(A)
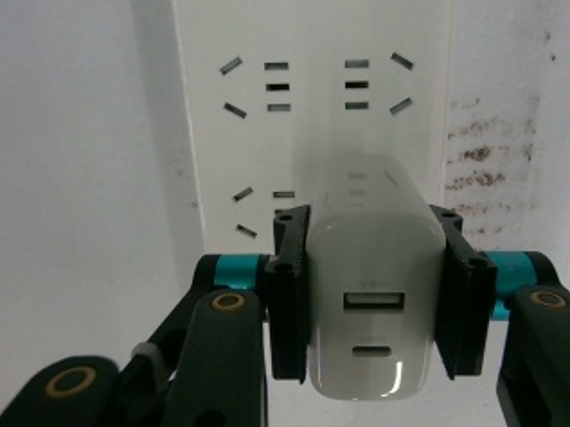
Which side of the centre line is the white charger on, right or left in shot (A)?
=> Right
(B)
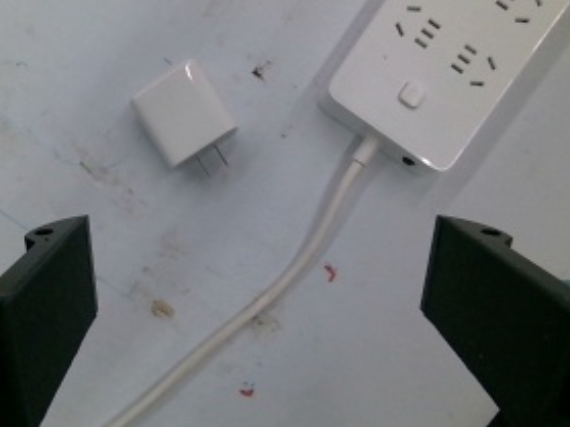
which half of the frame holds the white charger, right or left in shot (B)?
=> Left
